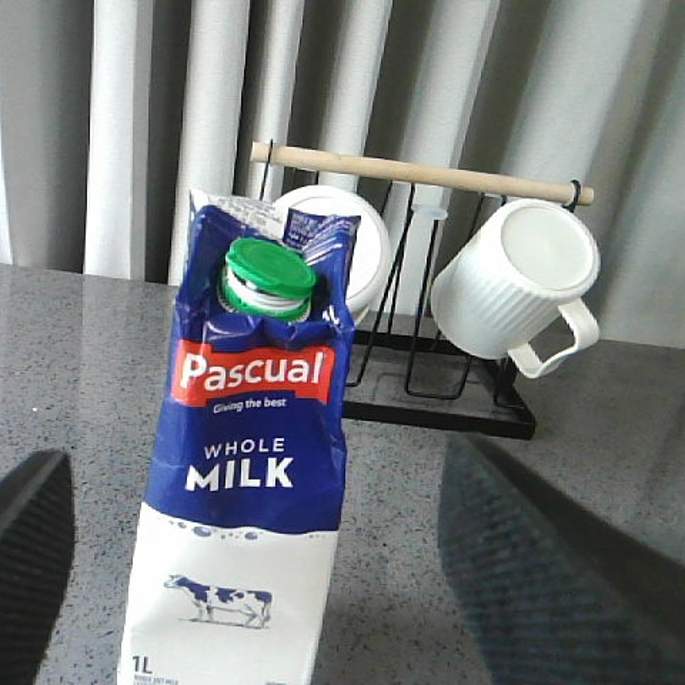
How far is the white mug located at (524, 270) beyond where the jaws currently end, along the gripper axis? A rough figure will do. roughly 32 centimeters
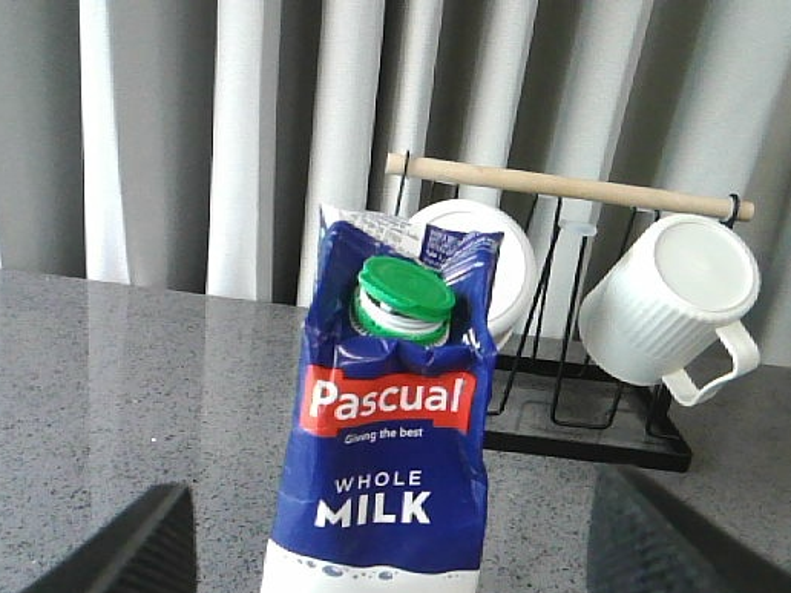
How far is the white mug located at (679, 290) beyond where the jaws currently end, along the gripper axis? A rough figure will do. roughly 32 centimeters
